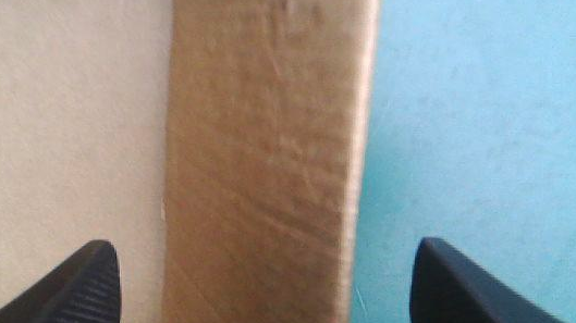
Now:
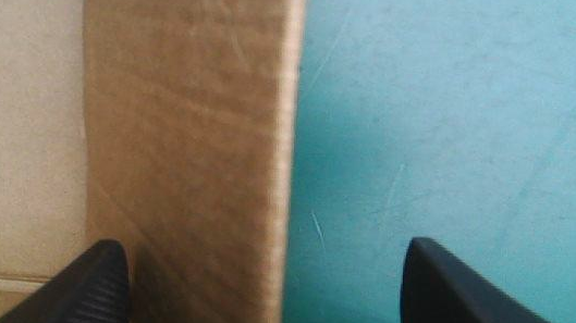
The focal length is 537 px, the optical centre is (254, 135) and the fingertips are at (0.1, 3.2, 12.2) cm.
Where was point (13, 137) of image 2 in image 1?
[90, 215]
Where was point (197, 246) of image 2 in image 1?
out of view
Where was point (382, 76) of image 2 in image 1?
[420, 161]
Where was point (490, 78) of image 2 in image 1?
[520, 164]
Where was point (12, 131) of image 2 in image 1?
[89, 209]
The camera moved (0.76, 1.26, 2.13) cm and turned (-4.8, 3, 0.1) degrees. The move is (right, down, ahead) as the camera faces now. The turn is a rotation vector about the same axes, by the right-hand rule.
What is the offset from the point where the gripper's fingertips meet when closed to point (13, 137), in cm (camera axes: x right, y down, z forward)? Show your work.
In image 1: (90, 215)
Lens distortion: small
With the camera's turn undone = (90, 215) rotated by (4.8, -3, -0.1) degrees = (60, 171)
Disparity in x = 60 − 13 = 47 px
Pixels from centre = 60 − 254 = -194 px
Depth = (focal length × move right − pixels from centre × move ahead) ÷ disparity = (537 × 0.76 − (-194) × 2.13) ÷ 47 = (408.12 − (-413.22)) ÷ 47 = 821.34 ÷ 47 = 17.5 cm
Right of the camera = (x − centre x) × depth ÷ focal length = (13 − 254) × 17.5 ÷ 537 = -7.9 cm
Down from the camera = (y − centre y) × depth ÷ focal length = (137 − 135) × 17.5 ÷ 537 = 0.1 cm
Offset = (right, down, depth) − fingertips = (-7.9, 0.1, 17.5) − (0.1, 3.2, 12.2) = (-8.0, -3.1, 5.3) cm
Would closing now pinch that exact spot? no
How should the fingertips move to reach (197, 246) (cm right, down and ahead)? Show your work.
In image 1: out of view, so can't triangulate
Estimated depth ≈ 10.3 cm
Right of the camera = (x − centre x) × depth ÷ focal length = (197 − 254) × 10.3 ÷ 537 = -1.1 cm
Down from the camera = (y − centre y) × depth ÷ focal length = (246 − 135) × 10.3 ÷ 537 = 2.1 cm
Offset = (right, down, depth) − fingertips = (-1.1, 2.1, 10.3) − (0.1, 3.2, 12.2) = (-1.2, -1.1, -1.9) cm
Would closing now pinch that exact spot? maybe
